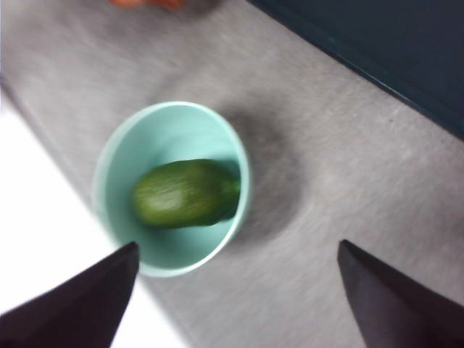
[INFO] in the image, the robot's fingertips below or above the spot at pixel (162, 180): below
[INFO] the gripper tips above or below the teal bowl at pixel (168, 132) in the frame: below
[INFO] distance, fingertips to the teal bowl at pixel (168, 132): 16 cm
